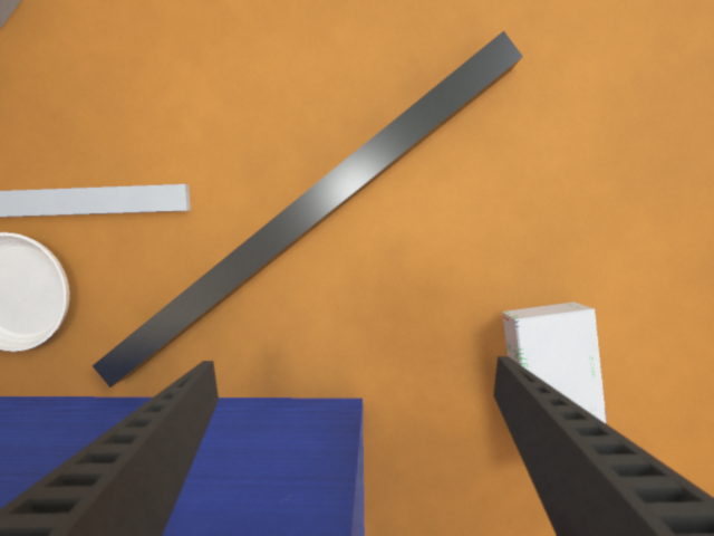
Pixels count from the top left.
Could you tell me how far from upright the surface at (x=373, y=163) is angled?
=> 90°
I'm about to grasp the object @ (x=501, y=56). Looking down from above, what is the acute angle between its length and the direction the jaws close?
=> 37°
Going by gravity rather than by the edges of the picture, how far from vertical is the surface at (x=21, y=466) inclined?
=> 0°
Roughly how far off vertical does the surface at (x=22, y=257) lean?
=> 90°
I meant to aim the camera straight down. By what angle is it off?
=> 5°
